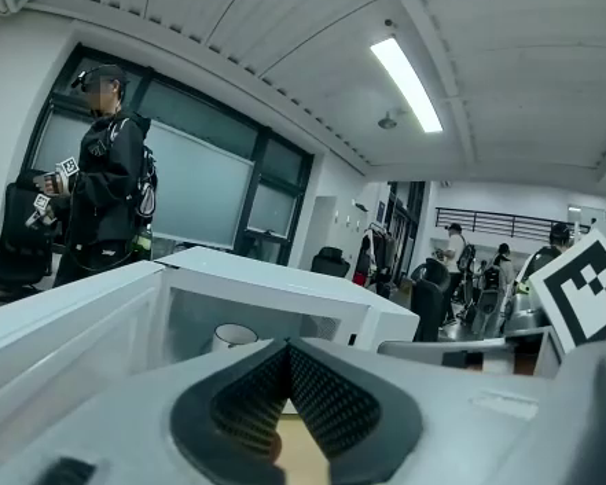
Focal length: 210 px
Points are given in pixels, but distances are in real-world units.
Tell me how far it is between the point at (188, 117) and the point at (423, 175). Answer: about 3.51 m
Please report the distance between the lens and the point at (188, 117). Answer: about 2.04 m
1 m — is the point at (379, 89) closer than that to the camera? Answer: no
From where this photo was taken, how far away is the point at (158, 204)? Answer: about 1.96 m
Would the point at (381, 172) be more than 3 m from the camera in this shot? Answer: yes
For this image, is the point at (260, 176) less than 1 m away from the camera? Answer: no
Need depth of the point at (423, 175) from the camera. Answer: about 3.09 m
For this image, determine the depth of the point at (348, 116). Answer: about 2.53 m
